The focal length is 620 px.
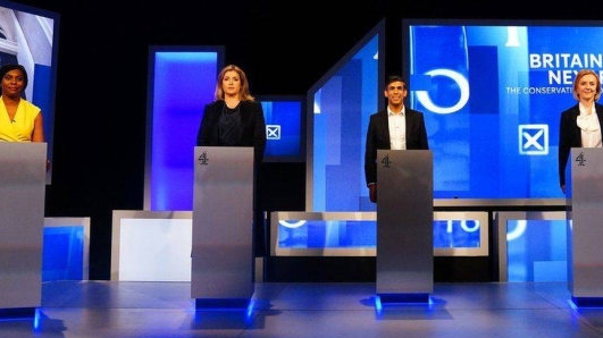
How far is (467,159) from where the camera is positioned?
523 centimetres

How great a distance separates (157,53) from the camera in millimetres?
5376

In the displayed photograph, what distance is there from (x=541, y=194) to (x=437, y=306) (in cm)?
201

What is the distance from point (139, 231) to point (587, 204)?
3.33 meters

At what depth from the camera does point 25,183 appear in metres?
3.28

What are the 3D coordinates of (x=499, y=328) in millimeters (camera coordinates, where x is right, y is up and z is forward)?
(957, -772, 3005)

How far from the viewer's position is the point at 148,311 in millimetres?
3550

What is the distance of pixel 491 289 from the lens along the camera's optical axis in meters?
4.45

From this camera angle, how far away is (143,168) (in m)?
5.41

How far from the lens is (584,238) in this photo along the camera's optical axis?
3.58 m

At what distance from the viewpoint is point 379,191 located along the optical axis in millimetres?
3715

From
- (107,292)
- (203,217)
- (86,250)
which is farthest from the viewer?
(86,250)

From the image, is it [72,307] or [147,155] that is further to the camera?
[147,155]

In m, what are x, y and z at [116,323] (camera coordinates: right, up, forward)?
(-0.94, -0.79, 3.16)

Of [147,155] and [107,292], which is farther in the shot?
[147,155]

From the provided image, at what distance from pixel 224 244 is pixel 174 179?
6.57ft

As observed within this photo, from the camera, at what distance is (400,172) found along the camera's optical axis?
12.2ft

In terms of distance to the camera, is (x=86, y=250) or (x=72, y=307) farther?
(x=86, y=250)

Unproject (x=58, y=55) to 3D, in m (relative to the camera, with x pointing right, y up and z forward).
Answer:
(-2.12, 1.00, 5.41)

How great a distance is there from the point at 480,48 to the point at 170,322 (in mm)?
3544

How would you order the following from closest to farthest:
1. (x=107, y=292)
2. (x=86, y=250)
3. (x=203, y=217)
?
(x=203, y=217)
(x=107, y=292)
(x=86, y=250)

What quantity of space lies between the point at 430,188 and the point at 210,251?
1.36 meters

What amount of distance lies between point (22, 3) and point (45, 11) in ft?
0.62
